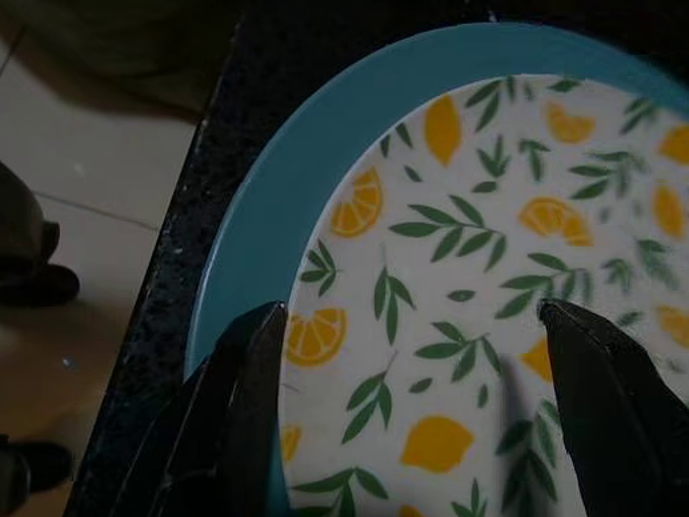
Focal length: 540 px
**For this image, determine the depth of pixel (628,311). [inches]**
6.0 inches

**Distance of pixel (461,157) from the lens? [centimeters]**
14.6 centimeters

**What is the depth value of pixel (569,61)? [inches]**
6.3 inches

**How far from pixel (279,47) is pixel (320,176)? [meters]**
0.051 meters

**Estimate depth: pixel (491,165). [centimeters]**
14.9 centimeters

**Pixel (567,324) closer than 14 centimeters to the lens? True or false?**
True

